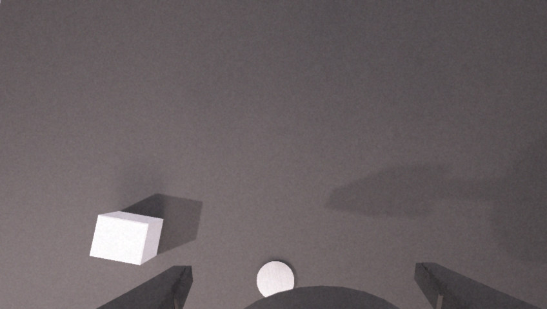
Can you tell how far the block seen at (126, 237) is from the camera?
18.6 centimetres

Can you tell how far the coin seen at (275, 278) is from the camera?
20.4 centimetres

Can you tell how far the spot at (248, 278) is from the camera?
20.6 centimetres

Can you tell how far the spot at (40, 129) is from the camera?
22.0 centimetres

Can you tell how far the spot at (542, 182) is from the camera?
20.7 centimetres

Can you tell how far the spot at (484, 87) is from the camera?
21.4 centimetres

